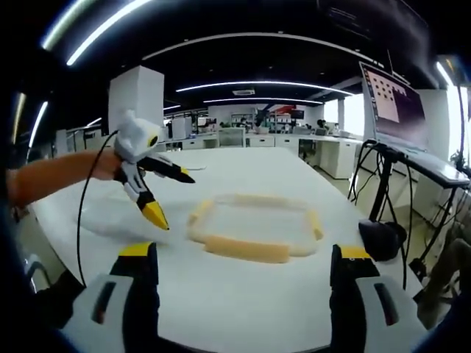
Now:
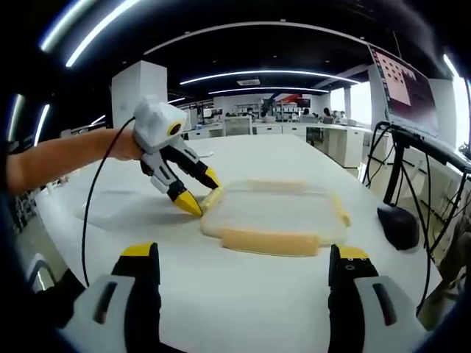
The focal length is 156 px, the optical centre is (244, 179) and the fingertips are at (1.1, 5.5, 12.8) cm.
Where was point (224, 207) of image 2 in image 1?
[212, 216]
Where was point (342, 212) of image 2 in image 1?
[315, 226]
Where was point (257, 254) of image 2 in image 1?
[238, 259]
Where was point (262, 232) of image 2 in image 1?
[245, 242]
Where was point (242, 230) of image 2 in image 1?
[226, 237]
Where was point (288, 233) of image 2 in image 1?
[268, 244]
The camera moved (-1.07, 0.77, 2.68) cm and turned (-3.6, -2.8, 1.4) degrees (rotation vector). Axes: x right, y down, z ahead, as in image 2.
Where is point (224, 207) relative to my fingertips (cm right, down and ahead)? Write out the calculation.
Same point in image 1: (212, 216)
Lens distortion: small
Corrected for the turn = (212, 216) rotated by (3.6, 2.8, -1.4) degrees = (221, 206)
Shift in x = 221 - 224 = -3 px, too small to triangulate
Depth: about 25.0 cm
Right of the camera = (x - centre x) * depth / focal length = (224 - 244) * 25.0 / 156 = -3.2 cm
Down from the camera = (y - centre y) * depth / focal length = (207 - 179) * 25.0 / 156 = 4.5 cm
Offset = (right, down, depth) - fingertips = (-3.2, 4.5, 25.0) - (1.1, 5.5, 12.8) = (-4.3, -1.0, 12.2) cm
Between the fingers? no
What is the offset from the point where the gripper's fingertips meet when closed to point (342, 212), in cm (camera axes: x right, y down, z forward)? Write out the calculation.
Same point in image 1: (315, 226)
Lens distortion: too large to triangulate
Depth: about 20.5 cm
Right of the camera: about 15.4 cm
Down from the camera: about 5.1 cm
Offset = (right, down, depth) - fingertips = (15.4, 5.1, 20.5) - (1.1, 5.5, 12.8) = (14.3, -0.4, 7.7) cm
Between the fingers? no
